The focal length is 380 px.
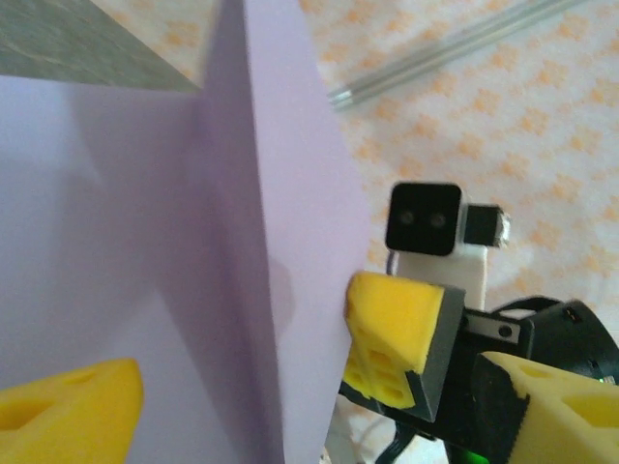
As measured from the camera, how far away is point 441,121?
0.77 meters

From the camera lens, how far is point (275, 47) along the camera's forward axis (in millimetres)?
101

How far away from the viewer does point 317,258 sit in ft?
0.39

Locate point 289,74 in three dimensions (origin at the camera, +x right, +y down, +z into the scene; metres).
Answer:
(-0.004, -0.044, 0.106)

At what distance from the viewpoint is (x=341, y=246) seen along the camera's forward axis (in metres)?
0.13

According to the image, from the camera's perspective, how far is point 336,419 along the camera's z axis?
2.362 feet

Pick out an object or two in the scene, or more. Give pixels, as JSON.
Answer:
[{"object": "paper", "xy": [146, 243]}]

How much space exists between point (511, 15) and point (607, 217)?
16.08 inches

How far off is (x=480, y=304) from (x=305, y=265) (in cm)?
13.5

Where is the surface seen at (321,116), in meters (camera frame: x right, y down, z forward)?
(0.005, -0.035, 0.116)

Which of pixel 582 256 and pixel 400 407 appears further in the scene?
pixel 582 256

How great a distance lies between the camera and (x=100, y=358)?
123 millimetres

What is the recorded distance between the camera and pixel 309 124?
112 millimetres

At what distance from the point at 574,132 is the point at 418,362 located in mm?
751

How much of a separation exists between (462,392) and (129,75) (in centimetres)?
46.8

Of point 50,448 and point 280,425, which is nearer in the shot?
point 50,448

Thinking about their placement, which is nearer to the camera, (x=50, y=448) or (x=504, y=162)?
(x=50, y=448)

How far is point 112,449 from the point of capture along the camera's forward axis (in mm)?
78
